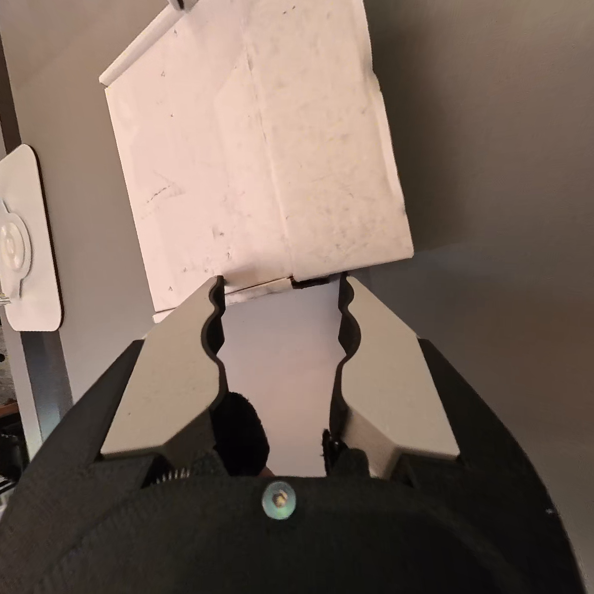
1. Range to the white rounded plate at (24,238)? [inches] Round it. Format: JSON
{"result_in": 13}
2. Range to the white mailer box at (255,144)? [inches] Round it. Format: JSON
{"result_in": 5}
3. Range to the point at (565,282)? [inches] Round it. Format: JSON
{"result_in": 5}
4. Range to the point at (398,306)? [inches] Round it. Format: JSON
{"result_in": 6}
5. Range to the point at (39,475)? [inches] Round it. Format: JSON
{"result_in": 2}
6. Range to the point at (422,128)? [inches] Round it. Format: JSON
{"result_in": 6}
